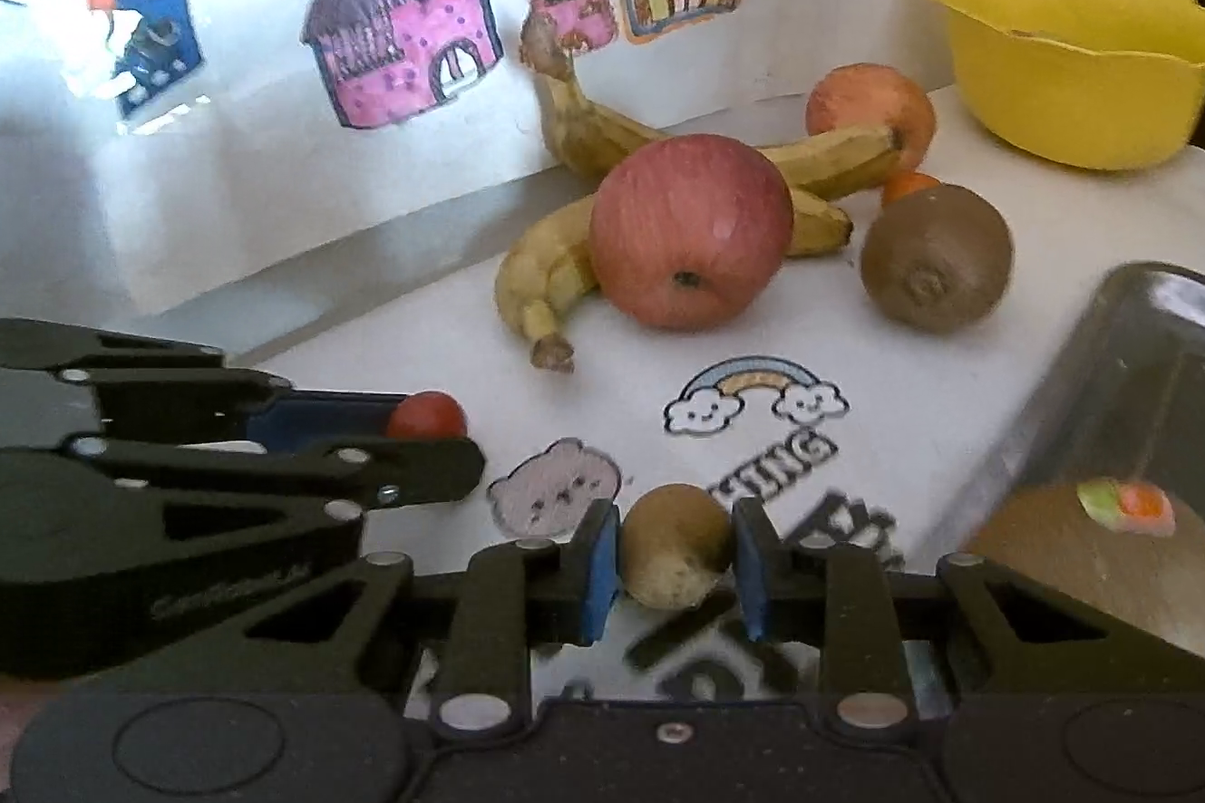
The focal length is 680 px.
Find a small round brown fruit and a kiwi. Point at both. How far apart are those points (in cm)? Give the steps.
Small round brown fruit: at (675, 553), depth ≈ 12.8 cm
Kiwi: at (937, 258), depth ≈ 21.0 cm
Offset in the image plane ≈ 11.1 cm
Depth offset = 21.0 − 12.8 = 8.2 cm
Total distance = √(offset in the image plane² + depth offset²) = √(11.1² + 8.2²) = 13.8 cm
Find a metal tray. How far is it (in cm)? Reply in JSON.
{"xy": [1189, 385], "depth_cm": 20.0}
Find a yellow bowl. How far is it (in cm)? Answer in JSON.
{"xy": [1087, 66], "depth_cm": 27.5}
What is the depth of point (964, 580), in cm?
8.2
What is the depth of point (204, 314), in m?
0.225
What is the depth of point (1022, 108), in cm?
33.1
